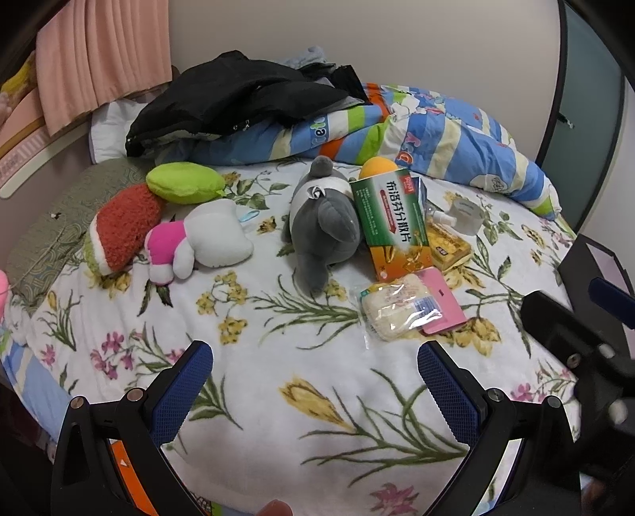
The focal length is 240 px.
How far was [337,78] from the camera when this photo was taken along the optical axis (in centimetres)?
59.0

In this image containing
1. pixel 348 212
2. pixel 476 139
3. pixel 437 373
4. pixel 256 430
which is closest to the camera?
pixel 437 373

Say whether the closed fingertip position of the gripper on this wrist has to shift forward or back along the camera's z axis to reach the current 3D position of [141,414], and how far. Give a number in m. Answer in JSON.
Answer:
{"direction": "back", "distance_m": 0.076}

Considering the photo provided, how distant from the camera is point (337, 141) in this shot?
1.959ft

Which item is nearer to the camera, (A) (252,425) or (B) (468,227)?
(A) (252,425)

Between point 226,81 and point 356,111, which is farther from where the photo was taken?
point 356,111

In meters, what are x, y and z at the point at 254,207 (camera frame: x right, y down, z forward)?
(-0.131, -0.134, 0.489)

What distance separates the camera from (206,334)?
290 mm

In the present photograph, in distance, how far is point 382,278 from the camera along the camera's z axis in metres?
0.34

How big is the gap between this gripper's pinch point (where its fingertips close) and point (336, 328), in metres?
0.18

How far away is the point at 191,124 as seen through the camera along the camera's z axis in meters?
0.40

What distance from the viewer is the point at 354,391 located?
250 millimetres

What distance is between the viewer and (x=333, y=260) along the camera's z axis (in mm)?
346

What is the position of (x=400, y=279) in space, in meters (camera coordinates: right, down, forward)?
(0.117, 0.010, 0.331)

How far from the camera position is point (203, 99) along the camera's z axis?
1.314 ft

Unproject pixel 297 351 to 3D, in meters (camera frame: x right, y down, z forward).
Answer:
(-0.023, 0.094, 0.282)

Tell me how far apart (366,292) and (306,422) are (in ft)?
0.59

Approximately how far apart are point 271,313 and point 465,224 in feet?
1.36

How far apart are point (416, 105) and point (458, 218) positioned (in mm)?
475

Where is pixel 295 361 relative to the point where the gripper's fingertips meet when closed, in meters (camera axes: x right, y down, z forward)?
(-0.026, 0.069, 0.142)

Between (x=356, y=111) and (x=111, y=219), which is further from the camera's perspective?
(x=356, y=111)

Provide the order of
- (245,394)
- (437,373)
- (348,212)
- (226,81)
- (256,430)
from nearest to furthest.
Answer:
(437,373), (256,430), (245,394), (348,212), (226,81)

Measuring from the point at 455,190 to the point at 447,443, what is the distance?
59.8 centimetres

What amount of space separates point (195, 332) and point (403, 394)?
0.881ft

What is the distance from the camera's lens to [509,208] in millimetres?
537

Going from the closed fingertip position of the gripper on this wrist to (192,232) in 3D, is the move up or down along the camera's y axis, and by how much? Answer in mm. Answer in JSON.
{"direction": "up", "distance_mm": 93}

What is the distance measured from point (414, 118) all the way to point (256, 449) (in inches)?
30.01
